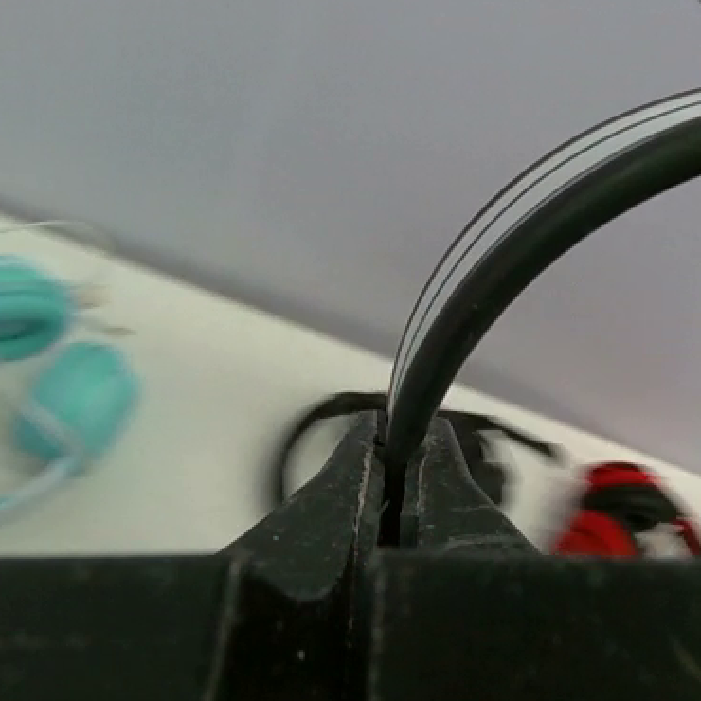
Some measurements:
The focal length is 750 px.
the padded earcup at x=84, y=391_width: 6.3 centimeters
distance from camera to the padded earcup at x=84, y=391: 48.9 centimeters
